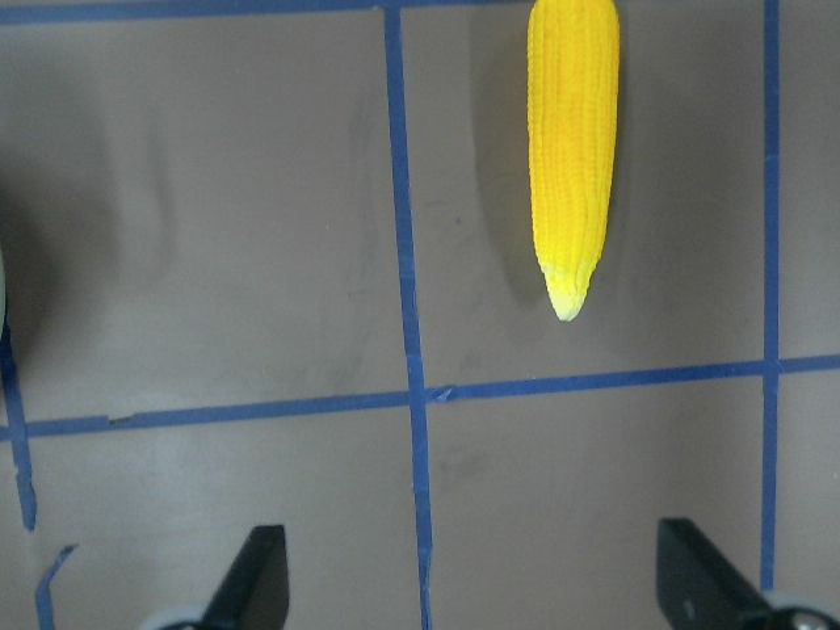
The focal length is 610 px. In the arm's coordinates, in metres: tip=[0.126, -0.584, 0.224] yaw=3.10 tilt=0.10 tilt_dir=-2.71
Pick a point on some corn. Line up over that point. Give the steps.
Corn: pixel (572, 33)
Where the gripper would land: (414, 387)
Error right in the picture ≈ 0.086 m
Error up in the picture ≈ 0.197 m
Picture right, in the arm's axes = (cos(yaw), sin(yaw)) = (cos(3.10), sin(3.10)) = (-0.999, 0.042)
Picture up, in the arm's axes = (-sin(yaw), cos(yaw)) = (-0.042, -0.999)
Move = error right * picture right + error up * picture up = 0.086 * (-0.999, 0.042) + 0.197 * (-0.042, -0.999) = (-0.094, -0.193) m
Target = tip + move = (0.126, -0.584) + (-0.094, -0.193) = (0.032, -0.777) m
Distance to move = sqrt((-0.094)^2 + (-0.193)^2) = 0.215 m
Lined up before the move (within 0.02 m)? 0.215 >= 0.02, so no
